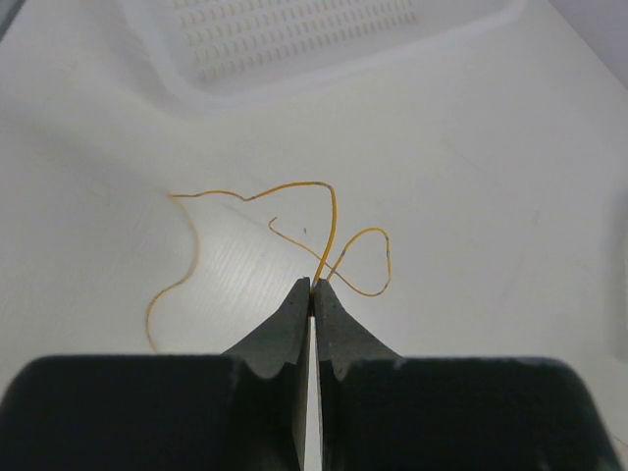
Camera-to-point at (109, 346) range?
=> 33.2 centimetres.
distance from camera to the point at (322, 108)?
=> 39.0 centimetres.
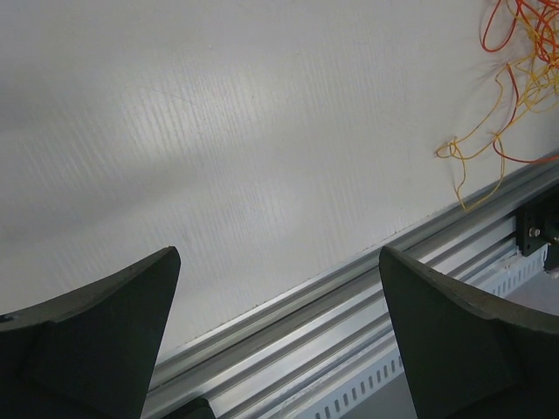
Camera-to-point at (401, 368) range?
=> 38.1 centimetres.
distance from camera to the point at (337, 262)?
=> 30.1 centimetres.
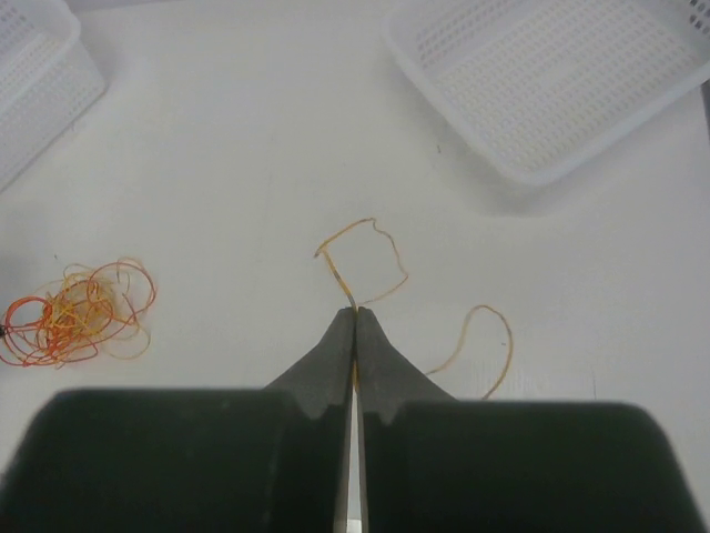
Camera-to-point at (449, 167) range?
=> 52.5 centimetres.
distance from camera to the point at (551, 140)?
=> 50.5 centimetres.
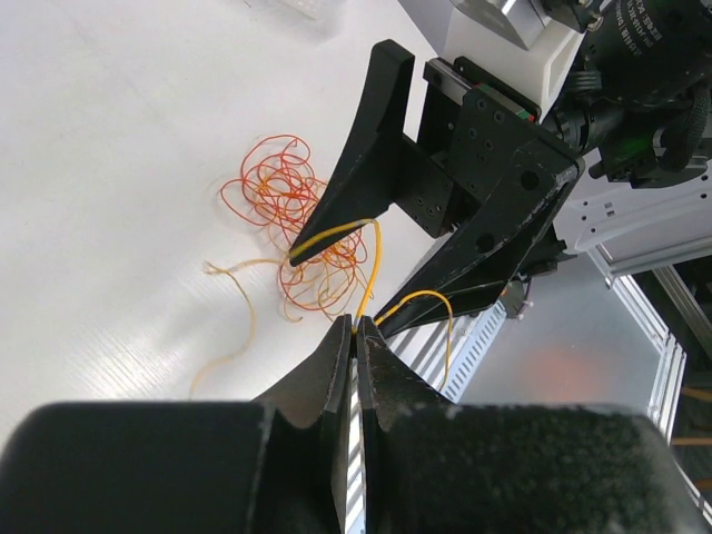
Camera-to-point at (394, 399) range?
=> 7.8 centimetres.
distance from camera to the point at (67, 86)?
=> 42.2 centimetres.
